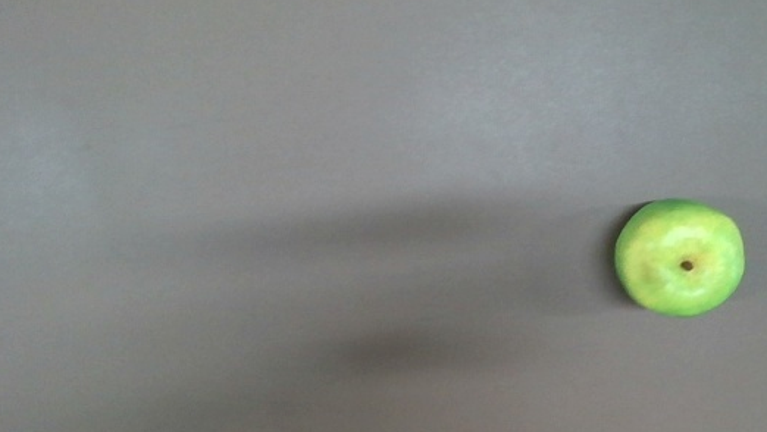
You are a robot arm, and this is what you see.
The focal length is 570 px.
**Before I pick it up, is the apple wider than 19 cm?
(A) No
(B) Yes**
A

